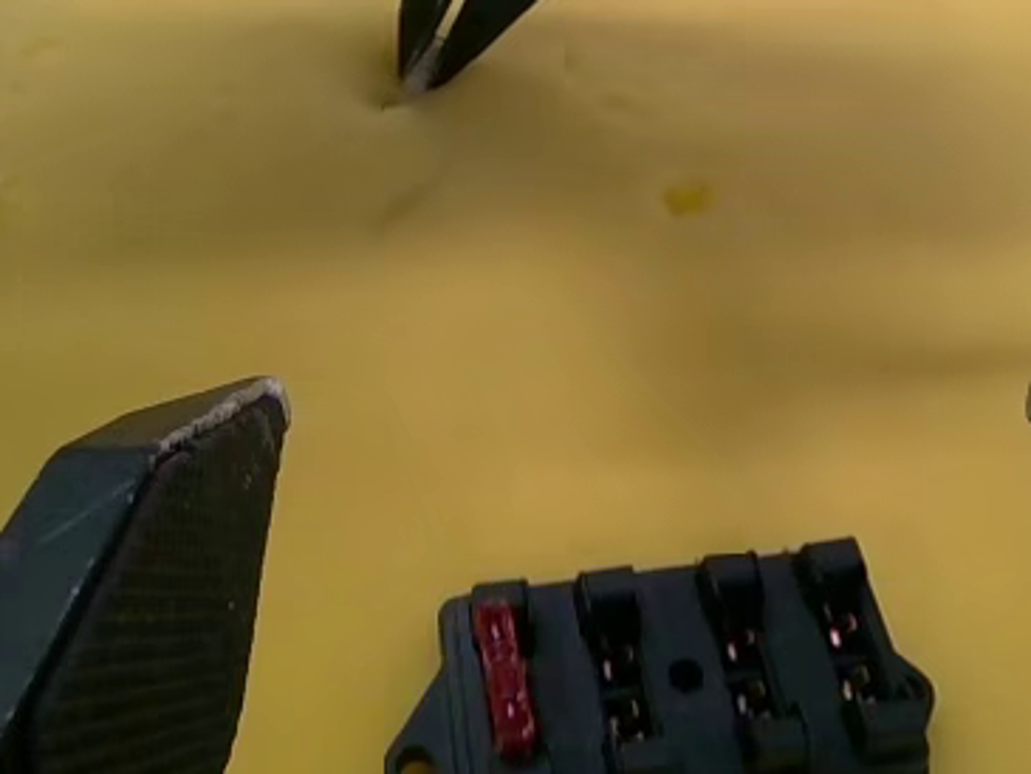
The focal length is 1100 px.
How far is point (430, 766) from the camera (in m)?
0.16
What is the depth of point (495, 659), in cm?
14.4
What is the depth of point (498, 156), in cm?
25.2
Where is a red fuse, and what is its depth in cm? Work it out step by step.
Position in the image: (492, 622)
Edge pixels: (491, 604), (520, 762)
Size in pixels = √((520 − 491)² + (762 − 604)²) = 161 px
Physical size ≈ 2.0 cm
Depth = focal length × physical size / size in pixels = 1100 × 2.0 / 161 = 13.7 cm
